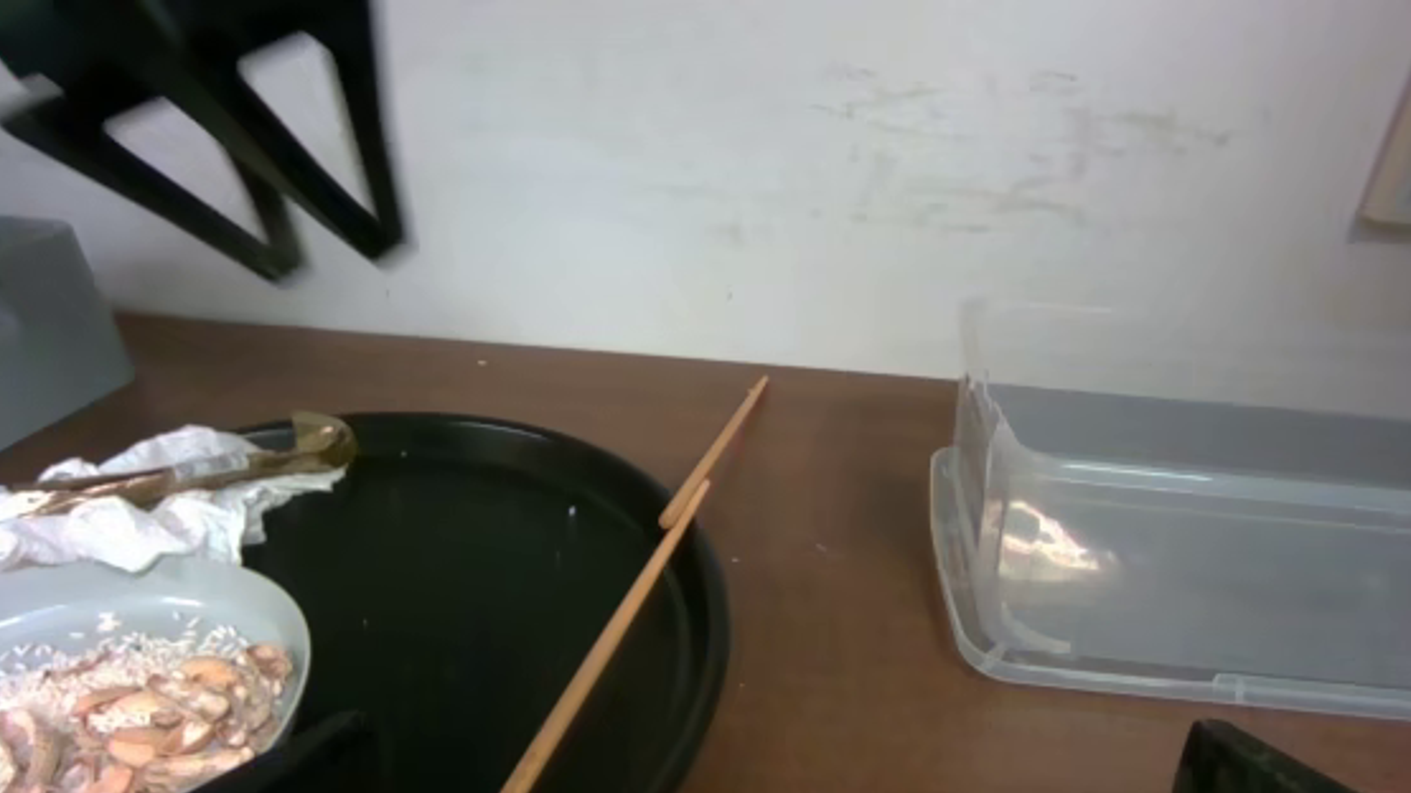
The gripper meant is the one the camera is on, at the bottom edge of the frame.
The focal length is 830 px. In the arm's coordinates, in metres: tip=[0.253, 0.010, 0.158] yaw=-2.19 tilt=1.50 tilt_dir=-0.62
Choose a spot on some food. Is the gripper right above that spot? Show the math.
Food: pixel (115, 723)
Going straight down, the gripper lands: below the picture
Offset right in the picture: about -0.230 m
Offset up in the picture: about 0.140 m
Picture right, in the arm's axes = (cos(yaw), sin(yaw)) = (cos(-2.19), sin(-2.19)) = (-0.580, -0.814)
Picture up, in the arm's axes = (-sin(yaw), cos(yaw)) = (0.814, -0.580)
Move = offset right * picture right + offset up * picture up = -0.230 * (-0.580, -0.814) + 0.140 * (0.814, -0.580) = (0.247, 0.106) m
New position = tip + move = (0.253, 0.010) + (0.247, 0.106) = (0.500, 0.116) m
Length of the move = sqrt(0.247^2 + 0.106^2) = 0.269 m
Lined up (within 0.02 m)? 0.269 >= 0.02, so no
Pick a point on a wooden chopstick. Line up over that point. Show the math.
Wooden chopstick: pixel (720, 443)
Going straight down, the gripper lands: below the picture
Offset right in the picture: about -0.031 m
Offset up in the picture: about 0.383 m
Picture right, in the arm's axes = (cos(yaw), sin(yaw)) = (cos(-2.19), sin(-2.19)) = (-0.580, -0.814)
Picture up, in the arm's axes = (-sin(yaw), cos(yaw)) = (0.814, -0.580)
Move = offset right * picture right + offset up * picture up = -0.031 * (-0.580, -0.814) + 0.383 * (0.814, -0.580) = (0.330, -0.197) m
New position = tip + move = (0.253, 0.010) + (0.330, -0.197) = (0.583, -0.187) m
Length of the move = sqrt(0.330^2 + (-0.197)^2) = 0.384 m
Lined up to begin with (within 0.02 m)? 0.384 >= 0.02, so no
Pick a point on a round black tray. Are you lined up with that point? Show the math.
Round black tray: pixel (456, 568)
Going straight down, the gripper lands: below the picture
Offset right in the picture: about -0.148 m
Offset up in the picture: about 0.249 m
Picture right, in the arm's axes = (cos(yaw), sin(yaw)) = (cos(-2.19), sin(-2.19)) = (-0.580, -0.814)
Picture up, in the arm's axes = (-sin(yaw), cos(yaw)) = (0.814, -0.580)
Move = offset right * picture right + offset up * picture up = -0.148 * (-0.580, -0.814) + 0.249 * (0.814, -0.580) = (0.289, -0.024) m
New position = tip + move = (0.253, 0.010) + (0.289, -0.024) = (0.542, -0.014) m
Length of the move = sqrt(0.289^2 + (-0.024)^2) = 0.290 m
Lined up (within 0.02 m)? 0.290 >= 0.02, so no
